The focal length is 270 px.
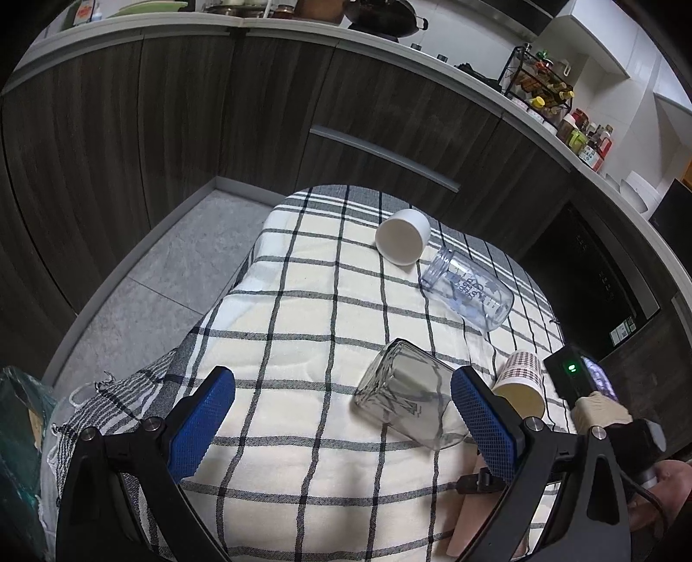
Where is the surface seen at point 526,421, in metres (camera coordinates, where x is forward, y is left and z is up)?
(0.064, -0.059, -0.042)

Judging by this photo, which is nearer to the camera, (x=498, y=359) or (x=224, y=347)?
(x=224, y=347)

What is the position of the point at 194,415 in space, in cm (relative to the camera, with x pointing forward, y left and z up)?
(7.2, 5.0, -4.1)

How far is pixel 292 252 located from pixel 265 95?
83.3cm

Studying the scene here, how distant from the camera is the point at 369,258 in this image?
1.181 ft

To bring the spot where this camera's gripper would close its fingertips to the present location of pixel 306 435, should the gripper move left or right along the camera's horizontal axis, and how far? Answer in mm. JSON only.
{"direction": "left", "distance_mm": 30}

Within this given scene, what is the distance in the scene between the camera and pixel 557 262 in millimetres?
735

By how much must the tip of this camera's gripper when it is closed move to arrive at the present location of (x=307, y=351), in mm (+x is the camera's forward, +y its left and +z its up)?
(115, 34, -20)

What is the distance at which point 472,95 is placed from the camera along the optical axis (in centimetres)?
61.0

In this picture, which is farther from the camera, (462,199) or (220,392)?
(462,199)

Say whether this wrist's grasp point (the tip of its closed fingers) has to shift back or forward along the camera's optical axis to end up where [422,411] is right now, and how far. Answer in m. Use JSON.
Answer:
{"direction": "forward", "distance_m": 0.061}

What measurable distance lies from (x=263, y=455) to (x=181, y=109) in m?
0.949

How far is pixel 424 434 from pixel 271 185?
1.094 metres

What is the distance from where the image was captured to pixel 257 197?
1100 millimetres

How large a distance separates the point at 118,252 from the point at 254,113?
699mm

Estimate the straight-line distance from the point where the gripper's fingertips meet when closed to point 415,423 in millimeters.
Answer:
116

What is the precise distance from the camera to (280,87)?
720 millimetres

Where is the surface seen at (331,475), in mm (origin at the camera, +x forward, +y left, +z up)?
(179, 10, -148)

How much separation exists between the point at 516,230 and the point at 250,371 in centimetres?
111.5

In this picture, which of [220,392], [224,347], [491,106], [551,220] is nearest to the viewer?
[220,392]

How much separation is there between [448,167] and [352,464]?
95.1cm

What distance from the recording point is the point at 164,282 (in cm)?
76.0

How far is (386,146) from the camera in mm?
834

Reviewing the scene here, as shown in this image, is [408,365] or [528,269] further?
[528,269]

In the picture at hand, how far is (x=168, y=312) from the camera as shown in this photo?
2.319 feet

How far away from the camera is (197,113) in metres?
0.669

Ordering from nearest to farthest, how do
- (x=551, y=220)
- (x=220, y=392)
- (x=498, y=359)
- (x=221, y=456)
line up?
1. (x=220, y=392)
2. (x=221, y=456)
3. (x=498, y=359)
4. (x=551, y=220)
